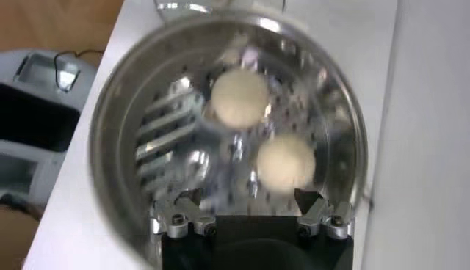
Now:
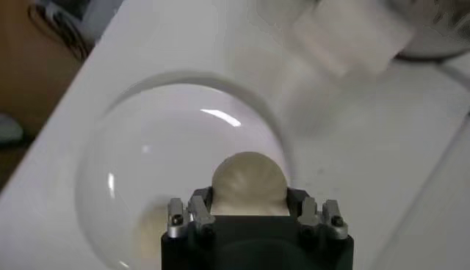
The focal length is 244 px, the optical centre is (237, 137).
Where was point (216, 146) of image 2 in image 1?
out of view
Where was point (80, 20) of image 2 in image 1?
[27, 192]
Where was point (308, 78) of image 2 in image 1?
hidden
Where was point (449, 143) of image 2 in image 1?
[364, 238]
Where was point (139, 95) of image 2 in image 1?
out of view
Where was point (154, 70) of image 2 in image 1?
out of view
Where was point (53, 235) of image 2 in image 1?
out of view
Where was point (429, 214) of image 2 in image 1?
out of view
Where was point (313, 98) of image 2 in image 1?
hidden
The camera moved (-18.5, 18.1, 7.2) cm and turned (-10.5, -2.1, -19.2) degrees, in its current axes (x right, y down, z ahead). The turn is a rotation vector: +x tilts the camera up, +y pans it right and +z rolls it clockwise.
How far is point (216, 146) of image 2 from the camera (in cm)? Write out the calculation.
Same point in image 1: out of view, so can't triangulate
Depth by eye ≈ 38.3 cm
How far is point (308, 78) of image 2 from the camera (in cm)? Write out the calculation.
Same point in image 1: hidden, so can't triangulate
Depth by eye ≈ 40.4 cm
